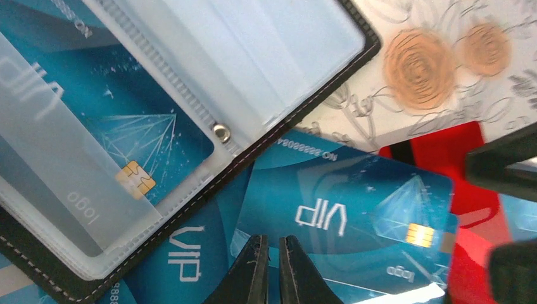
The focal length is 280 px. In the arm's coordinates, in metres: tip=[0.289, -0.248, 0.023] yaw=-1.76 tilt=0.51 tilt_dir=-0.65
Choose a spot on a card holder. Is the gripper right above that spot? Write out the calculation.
Card holder: at (362, 52)
Going straight down, the gripper lands at: (267, 240)
Gap right in the picture ≈ 0.040 m
Gap up in the picture ≈ 0.075 m
Picture right, in the arm's axes = (cos(yaw), sin(yaw)) = (cos(-1.76), sin(-1.76)) = (-0.188, -0.982)
Picture up, in the arm's axes = (-sin(yaw), cos(yaw)) = (0.982, -0.188)
Move = gap right × picture right + gap up × picture up = 0.040 × (-0.188, -0.982) + 0.075 × (0.982, -0.188) = (0.066, -0.053) m
Target = tip + move = (0.289, -0.248) + (0.066, -0.053) = (0.355, -0.301) m
Distance to move = √(0.066² + (-0.053)²) = 0.085 m
Lined up (within 0.02 m)? 0.085 ≥ 0.02, so no
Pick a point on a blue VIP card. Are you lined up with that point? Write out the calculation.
Blue VIP card: at (354, 209)
Going straight down, the gripper lands at: (267, 240)
Gap right in the picture ≈ 0.036 m
Gap up in the picture ≈ 0.011 m
Picture right, in the arm's axes = (cos(yaw), sin(yaw)) = (cos(-1.76), sin(-1.76)) = (-0.188, -0.982)
Picture up, in the arm's axes = (-sin(yaw), cos(yaw)) = (0.982, -0.188)
Move = gap right × picture right + gap up × picture up = 0.036 × (-0.188, -0.982) + 0.011 × (0.982, -0.188) = (0.004, -0.037) m
Target = tip + move = (0.289, -0.248) + (0.004, -0.037) = (0.293, -0.285) m
Distance to move = √(0.004² + (-0.037)²) = 0.037 m
Lined up (within 0.02 m)? 0.037 ≥ 0.02, so no
